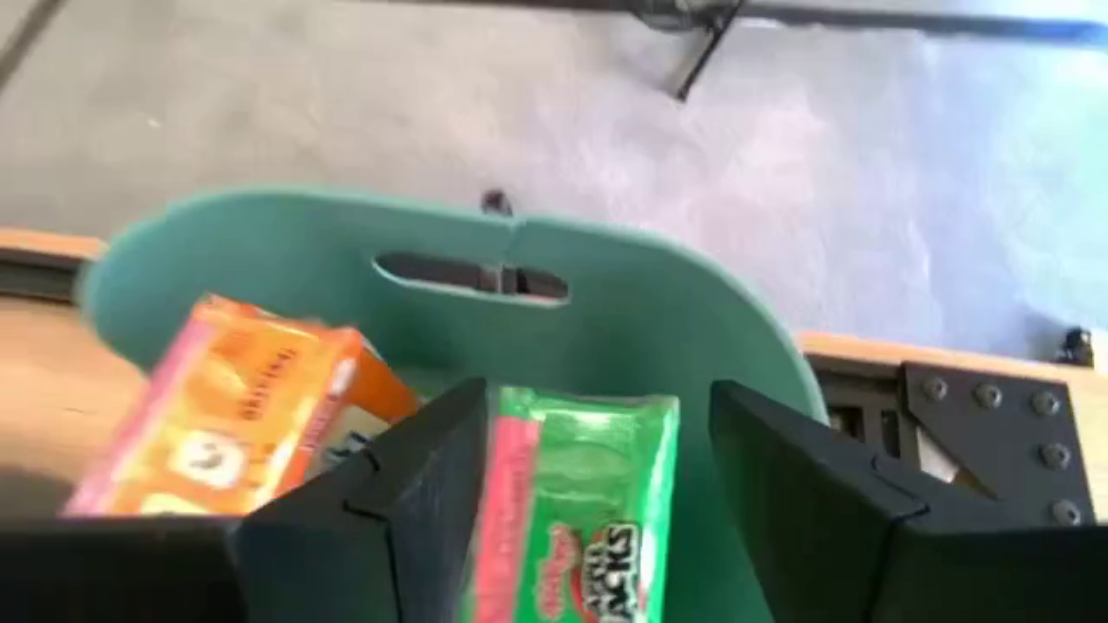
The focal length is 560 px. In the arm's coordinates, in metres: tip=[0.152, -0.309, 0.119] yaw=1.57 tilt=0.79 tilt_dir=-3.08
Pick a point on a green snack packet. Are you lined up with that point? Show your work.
Green snack packet: pixel (580, 521)
Spot straight below the gripper: (604, 411)
Gap right in the picture: about -0.005 m
Gap up in the picture: about -0.022 m
Picture right, in the arm's axes = (cos(yaw), sin(yaw)) = (cos(1.57), sin(1.57)) = (0.001, 1.000)
Picture up, in the arm's axes = (-sin(yaw), cos(yaw)) = (-1.000, 0.001)
Move = gap right * picture right + gap up * picture up = -0.005 * (0.001, 1.000) + (-0.022) * (-1.000, 0.001) = (0.022, -0.005) m
Goal = tip + move = (0.152, -0.309) + (0.022, -0.005) = (0.174, -0.314) m
Length of the move = sqrt(0.022^2 + (-0.005)^2) = 0.023 m
Lined up (within 0.02 m)? 0.023 >= 0.02, so no
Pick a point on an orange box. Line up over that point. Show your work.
Orange box: pixel (225, 424)
Spot straight below the gripper: (604, 411)
Gap right in the picture: about -0.078 m
Gap up in the picture: about -0.003 m
Picture right, in the arm's axes = (cos(yaw), sin(yaw)) = (cos(1.57), sin(1.57)) = (0.001, 1.000)
Picture up, in the arm's axes = (-sin(yaw), cos(yaw)) = (-1.000, 0.001)
Move = gap right * picture right + gap up * picture up = -0.078 * (0.001, 1.000) + (-0.003) * (-1.000, 0.001) = (0.003, -0.078) m
Goal = tip + move = (0.152, -0.309) + (0.003, -0.078) = (0.155, -0.387) m
Length of the move = sqrt(0.003^2 + (-0.078)^2) = 0.078 m
Lined up already (within 0.02 m)? 0.078 >= 0.02, so no
